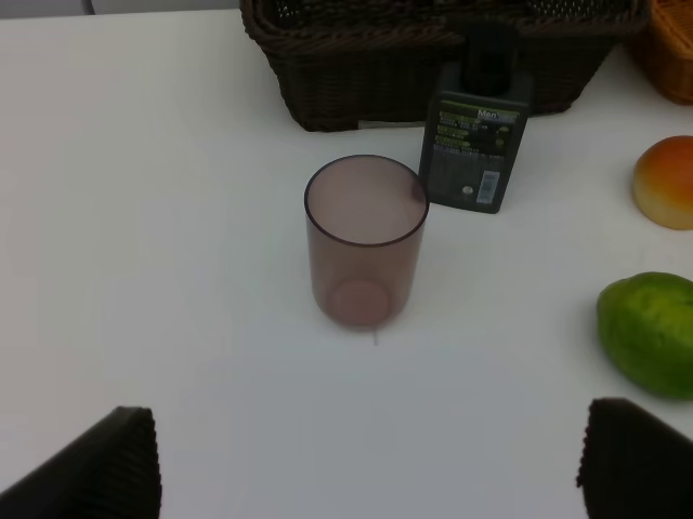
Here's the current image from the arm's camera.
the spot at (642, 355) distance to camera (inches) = 14.6
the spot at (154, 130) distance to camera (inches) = 20.5
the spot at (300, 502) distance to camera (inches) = 13.9
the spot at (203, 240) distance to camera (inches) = 18.0
